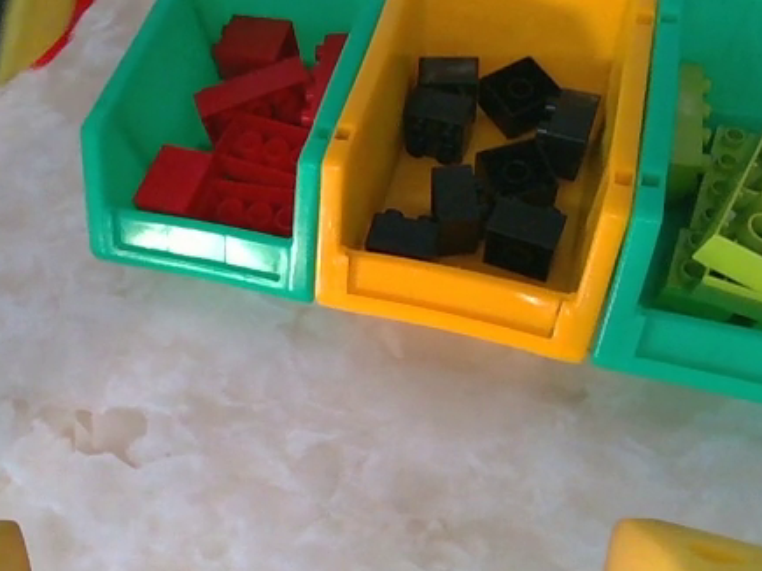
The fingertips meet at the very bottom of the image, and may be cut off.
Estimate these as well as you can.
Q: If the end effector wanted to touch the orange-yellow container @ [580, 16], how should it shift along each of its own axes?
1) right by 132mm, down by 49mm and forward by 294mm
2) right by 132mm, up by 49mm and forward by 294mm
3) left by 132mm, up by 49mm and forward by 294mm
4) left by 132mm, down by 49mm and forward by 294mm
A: 2) right by 132mm, up by 49mm and forward by 294mm
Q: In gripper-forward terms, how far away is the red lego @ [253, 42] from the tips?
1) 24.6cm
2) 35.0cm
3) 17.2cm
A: 2) 35.0cm
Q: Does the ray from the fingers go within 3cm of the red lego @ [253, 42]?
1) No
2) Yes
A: 1) No
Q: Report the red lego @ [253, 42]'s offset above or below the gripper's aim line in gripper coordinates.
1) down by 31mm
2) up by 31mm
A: 2) up by 31mm
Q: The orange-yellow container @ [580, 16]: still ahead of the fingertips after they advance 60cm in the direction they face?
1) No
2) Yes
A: 1) No
